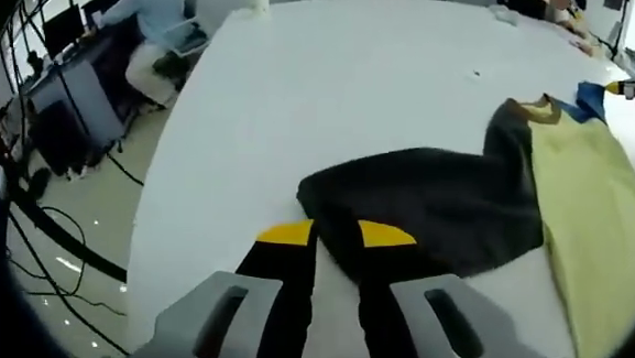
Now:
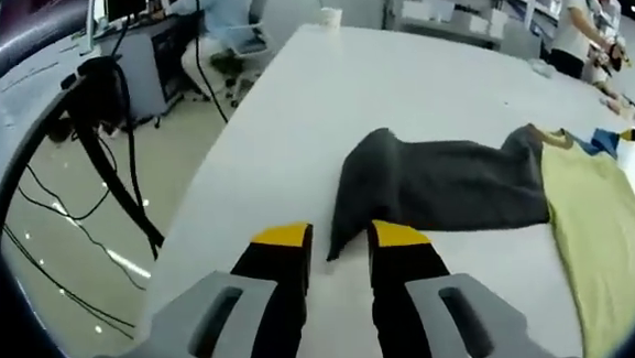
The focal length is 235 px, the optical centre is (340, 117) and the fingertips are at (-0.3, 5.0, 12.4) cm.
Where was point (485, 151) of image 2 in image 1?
[466, 166]
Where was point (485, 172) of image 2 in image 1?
[472, 195]
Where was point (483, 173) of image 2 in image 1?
[470, 198]
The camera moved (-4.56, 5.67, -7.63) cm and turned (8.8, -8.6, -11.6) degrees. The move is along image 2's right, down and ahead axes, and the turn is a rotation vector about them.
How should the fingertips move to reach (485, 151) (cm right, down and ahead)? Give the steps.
In image 1: (466, 166)
Lens distortion: noticeable, but triangulation still works here
Without the rotation = (466, 166) rotated by (-8.8, 8.6, 11.6) degrees = (506, 245)
Parallax in y = 245 - 151 = 94 px
Pixels from centre = 245 - 117 = 128 px
Depth = (focal length · move down - pixels from centre · move ahead) / parallax = (235 · 5.67 - 128 · (-7.63)) / 94 = (1332.45 - (-976.64)) / 94 = 2309.09 / 94 = 24.6 cm
Right of the camera ≈ 17.9 cm
Down from the camera ≈ 4.2 cm
From the fingertips = (right, down, depth) - fingertips = (17.9, 4.2, 24.6) - (-0.3, 5.0, 12.4) = (18.2, -0.8, 12.2) cm
If I closed now, would that point be between the fingertips? no
